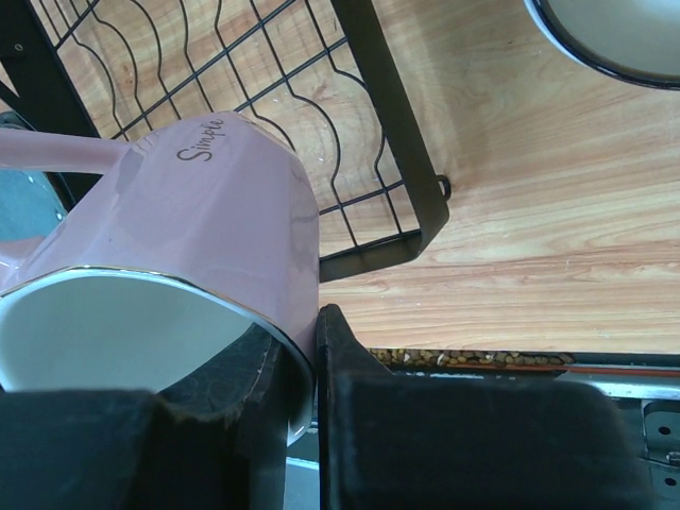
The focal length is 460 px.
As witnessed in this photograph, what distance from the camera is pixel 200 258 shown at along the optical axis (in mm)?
98

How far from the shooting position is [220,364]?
0.088m

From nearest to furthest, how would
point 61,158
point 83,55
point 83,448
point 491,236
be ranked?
point 83,448, point 61,158, point 491,236, point 83,55

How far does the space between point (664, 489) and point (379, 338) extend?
21.0cm

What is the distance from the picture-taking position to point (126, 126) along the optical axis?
15.01 inches

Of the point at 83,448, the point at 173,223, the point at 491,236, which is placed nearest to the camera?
the point at 83,448

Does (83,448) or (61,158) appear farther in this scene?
(61,158)

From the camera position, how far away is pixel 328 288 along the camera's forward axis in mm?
380

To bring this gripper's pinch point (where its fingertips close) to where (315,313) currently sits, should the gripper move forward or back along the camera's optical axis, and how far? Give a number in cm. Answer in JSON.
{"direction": "back", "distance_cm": 2.9}

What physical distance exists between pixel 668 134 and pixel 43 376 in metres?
0.287

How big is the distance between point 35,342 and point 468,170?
0.804ft

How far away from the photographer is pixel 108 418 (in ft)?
0.111

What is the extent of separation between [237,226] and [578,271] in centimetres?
24.0

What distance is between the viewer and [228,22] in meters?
0.298

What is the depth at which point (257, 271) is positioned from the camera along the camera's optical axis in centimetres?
10.7

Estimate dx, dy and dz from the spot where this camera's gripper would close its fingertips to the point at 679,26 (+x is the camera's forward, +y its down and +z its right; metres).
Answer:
(0.024, -0.103, 0.138)

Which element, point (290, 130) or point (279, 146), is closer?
point (279, 146)

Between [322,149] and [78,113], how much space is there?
9.55 inches

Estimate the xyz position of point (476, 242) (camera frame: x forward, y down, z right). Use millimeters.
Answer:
(303, -8, 90)

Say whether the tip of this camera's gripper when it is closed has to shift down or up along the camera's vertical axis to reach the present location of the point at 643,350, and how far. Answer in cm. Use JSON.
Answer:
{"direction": "down", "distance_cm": 4.0}

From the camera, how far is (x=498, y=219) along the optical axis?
28.9 cm

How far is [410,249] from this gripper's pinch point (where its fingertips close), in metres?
0.157

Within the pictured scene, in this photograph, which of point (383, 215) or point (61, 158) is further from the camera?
point (383, 215)

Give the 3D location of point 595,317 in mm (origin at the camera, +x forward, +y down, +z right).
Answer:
(286, 38, 158)

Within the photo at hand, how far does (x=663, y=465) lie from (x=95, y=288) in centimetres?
34.7

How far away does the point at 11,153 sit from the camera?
12.6 cm

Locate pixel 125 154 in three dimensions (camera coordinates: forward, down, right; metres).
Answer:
(0.130, -0.029, -0.062)
